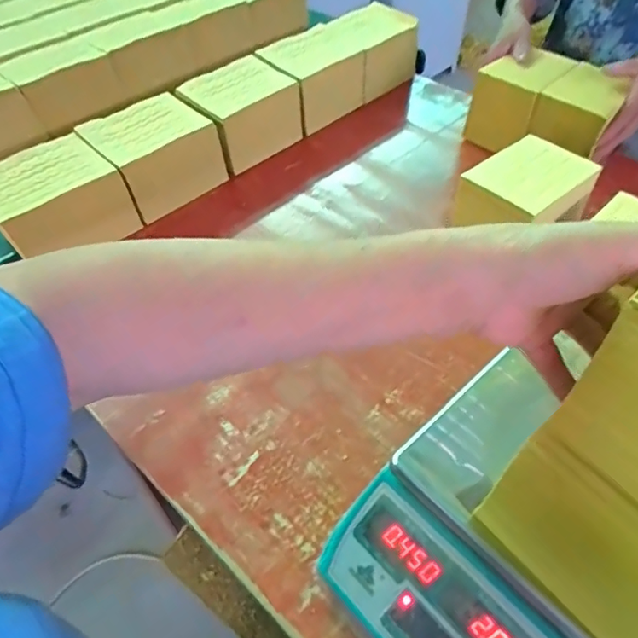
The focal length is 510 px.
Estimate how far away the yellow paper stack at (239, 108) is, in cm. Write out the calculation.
Opposite edges: (175, 89), (302, 137)
True size: about 22.6 cm
Size in the image = sqrt((302 - 175)^2 + (137 - 89)^2) = 136 px
Depth = focal length * true size / size in the image = 510 * 22.6 / 136 = 84.8 cm
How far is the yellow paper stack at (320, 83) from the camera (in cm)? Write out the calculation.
Opposite edges: (298, 33), (346, 114)
True size: about 17.4 cm
Size in the image = sqrt((346 - 298)^2 + (114 - 33)^2) = 94 px
Depth = focal length * true size / size in the image = 510 * 17.4 / 94 = 94.4 cm
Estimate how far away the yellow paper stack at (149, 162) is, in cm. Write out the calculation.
Opposite edges: (75, 128), (228, 178)
True size: about 25.0 cm
Size in the image = sqrt((228 - 75)^2 + (178 - 128)^2) = 161 px
Depth = focal length * true size / size in the image = 510 * 25.0 / 161 = 79.2 cm
